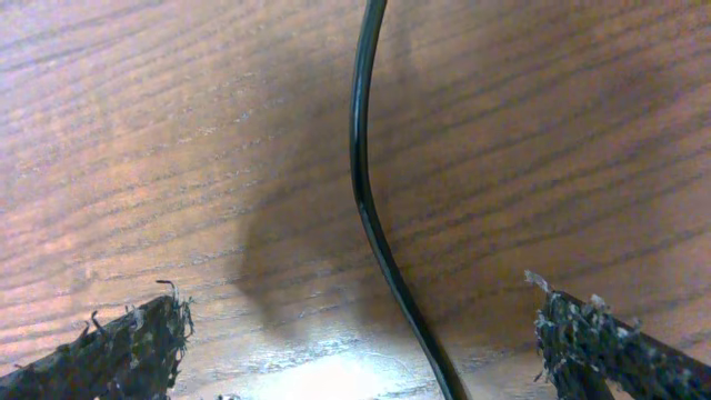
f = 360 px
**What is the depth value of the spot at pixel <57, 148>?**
About 142 mm

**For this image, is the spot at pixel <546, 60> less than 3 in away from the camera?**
No

